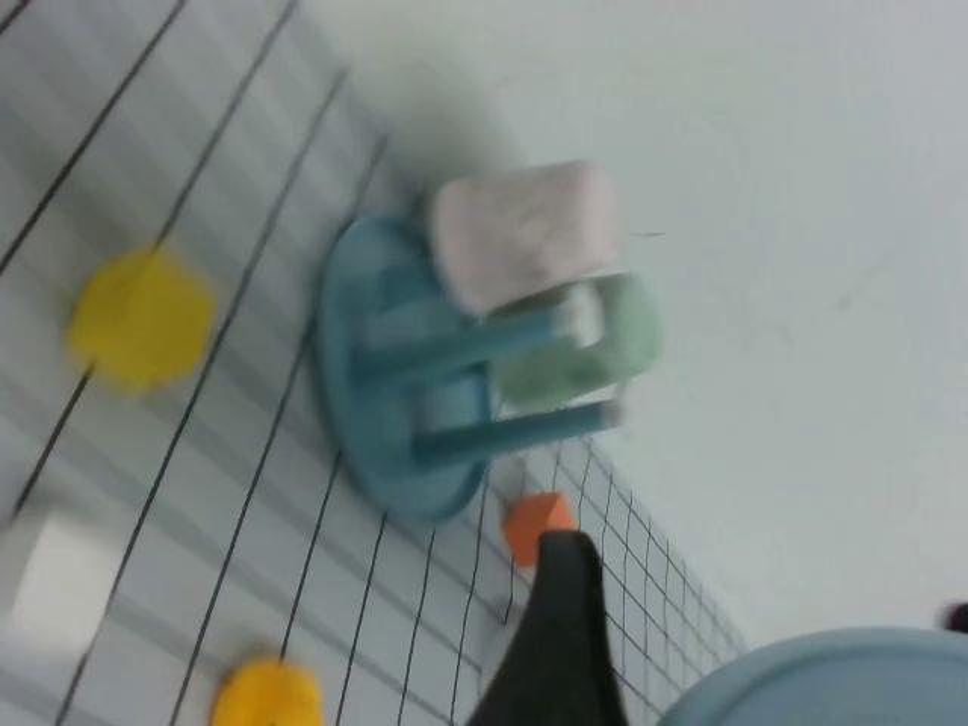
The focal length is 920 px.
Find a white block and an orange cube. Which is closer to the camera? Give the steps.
White block: pixel (58, 563), depth ≈ 30.4 cm
Orange cube: pixel (536, 515), depth ≈ 64.2 cm
Compare the depths: 30.4 < 64.2
Closer to the camera: white block
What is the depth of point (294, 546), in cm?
44.8
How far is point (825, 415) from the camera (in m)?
0.779
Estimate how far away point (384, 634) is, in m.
0.497
